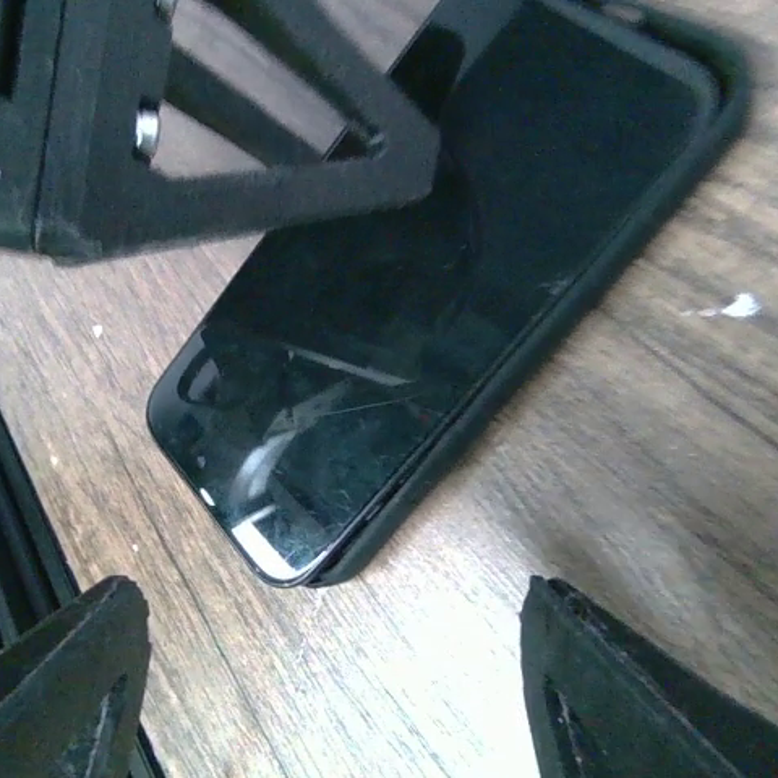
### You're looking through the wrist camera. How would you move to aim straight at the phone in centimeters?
It needs 0.8 cm to the right and 1.8 cm up.

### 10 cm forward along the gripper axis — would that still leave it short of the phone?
No.

